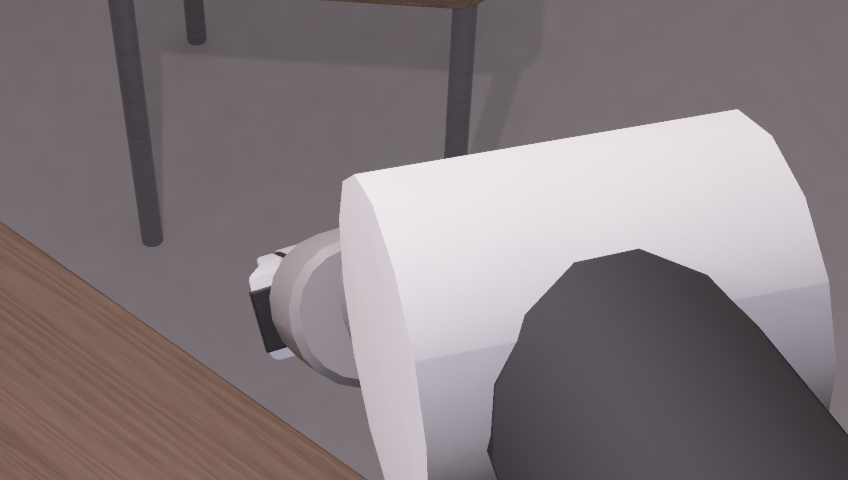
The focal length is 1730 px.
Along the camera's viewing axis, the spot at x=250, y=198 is 2.26 metres out.
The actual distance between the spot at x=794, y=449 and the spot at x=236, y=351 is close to 1.83 metres.
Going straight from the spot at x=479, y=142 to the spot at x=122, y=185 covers 0.48 metres.
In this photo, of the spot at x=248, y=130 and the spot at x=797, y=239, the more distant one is the spot at x=248, y=130.
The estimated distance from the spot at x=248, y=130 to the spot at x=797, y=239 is 2.02 metres.
